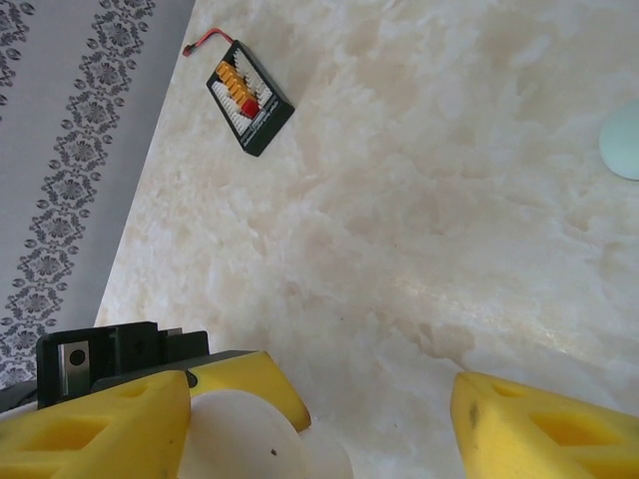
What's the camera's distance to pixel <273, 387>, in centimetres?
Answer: ~12.8 cm.
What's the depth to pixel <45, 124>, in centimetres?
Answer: ~53.7 cm.
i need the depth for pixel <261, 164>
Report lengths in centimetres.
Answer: ~42.0 cm.
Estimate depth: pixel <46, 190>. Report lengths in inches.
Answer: ~21.9 in.
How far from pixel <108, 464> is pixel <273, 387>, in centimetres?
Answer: ~7.2 cm.
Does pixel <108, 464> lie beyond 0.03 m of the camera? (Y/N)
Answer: Y.
